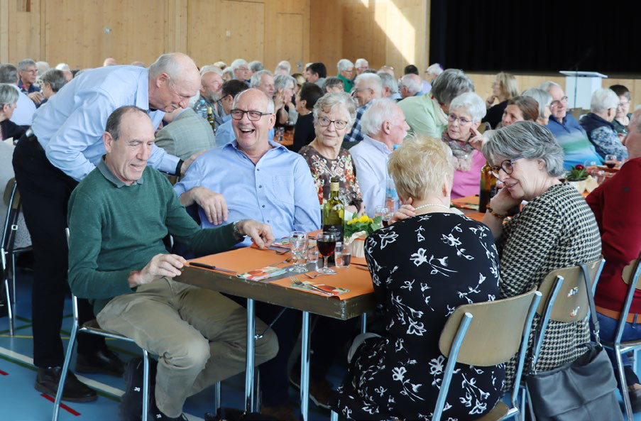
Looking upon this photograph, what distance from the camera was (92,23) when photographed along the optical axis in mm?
15109

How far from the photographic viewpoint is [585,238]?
2562mm

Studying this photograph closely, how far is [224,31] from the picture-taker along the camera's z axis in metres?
17.0

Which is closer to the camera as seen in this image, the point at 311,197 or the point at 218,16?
the point at 311,197

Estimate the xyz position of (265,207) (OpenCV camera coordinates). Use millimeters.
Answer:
(-267, -14, 3525)

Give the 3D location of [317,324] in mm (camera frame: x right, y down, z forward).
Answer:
(-14, 562, 3549)

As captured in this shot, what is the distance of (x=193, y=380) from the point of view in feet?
9.06

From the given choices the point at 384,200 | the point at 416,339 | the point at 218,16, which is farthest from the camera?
the point at 218,16

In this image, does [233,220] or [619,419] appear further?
[233,220]

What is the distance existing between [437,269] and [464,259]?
0.29 feet

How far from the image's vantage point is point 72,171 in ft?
10.5

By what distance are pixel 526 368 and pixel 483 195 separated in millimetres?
1537

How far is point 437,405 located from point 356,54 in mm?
16870

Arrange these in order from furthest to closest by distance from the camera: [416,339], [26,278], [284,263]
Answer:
[26,278], [284,263], [416,339]

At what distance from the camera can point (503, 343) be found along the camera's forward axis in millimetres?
2209

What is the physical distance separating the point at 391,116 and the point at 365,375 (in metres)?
2.40

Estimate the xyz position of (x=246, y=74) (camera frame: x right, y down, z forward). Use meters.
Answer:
(-1.19, -2.19, 11.64)

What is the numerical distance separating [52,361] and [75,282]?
3.28 ft

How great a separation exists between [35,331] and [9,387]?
1.11ft

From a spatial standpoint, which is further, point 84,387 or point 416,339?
point 84,387

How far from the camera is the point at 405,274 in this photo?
7.11 feet

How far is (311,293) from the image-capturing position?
7.49 feet

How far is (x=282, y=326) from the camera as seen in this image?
3.21m
